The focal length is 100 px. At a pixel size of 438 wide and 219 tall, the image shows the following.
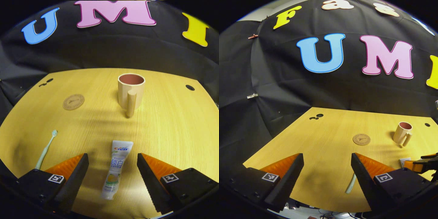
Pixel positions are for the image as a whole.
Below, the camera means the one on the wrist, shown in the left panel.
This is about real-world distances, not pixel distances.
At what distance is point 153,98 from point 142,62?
284 mm

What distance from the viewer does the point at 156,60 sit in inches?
16.93

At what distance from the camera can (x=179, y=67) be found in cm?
41.4

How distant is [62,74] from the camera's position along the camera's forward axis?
23.64 inches

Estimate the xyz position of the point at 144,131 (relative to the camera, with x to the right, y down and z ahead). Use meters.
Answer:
(0.095, 0.068, 0.247)

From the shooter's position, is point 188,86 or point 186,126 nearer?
point 186,126

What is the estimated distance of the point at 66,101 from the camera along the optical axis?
37.1cm

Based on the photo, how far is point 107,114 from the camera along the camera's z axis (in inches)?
11.96

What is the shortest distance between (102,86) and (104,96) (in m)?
0.081

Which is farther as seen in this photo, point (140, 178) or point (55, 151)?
point (55, 151)

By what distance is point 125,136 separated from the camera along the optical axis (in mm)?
245

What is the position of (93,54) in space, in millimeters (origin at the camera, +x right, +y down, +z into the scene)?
(-95, -353, 465)

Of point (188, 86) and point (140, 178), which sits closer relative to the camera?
point (140, 178)

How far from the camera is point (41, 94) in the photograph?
0.450 metres

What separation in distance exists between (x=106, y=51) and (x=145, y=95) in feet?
1.114

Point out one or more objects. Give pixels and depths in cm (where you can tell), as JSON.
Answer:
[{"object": "round brown coaster", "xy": [73, 101], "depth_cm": 36.8}, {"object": "beige cup", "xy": [131, 90]}, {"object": "wooden desktop", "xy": [175, 128], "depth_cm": 23.9}, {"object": "pale green toothbrush", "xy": [45, 149], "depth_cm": 22.3}, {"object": "white toothpaste tube", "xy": [116, 169]}]

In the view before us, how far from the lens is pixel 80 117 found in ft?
1.010

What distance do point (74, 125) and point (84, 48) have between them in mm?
460
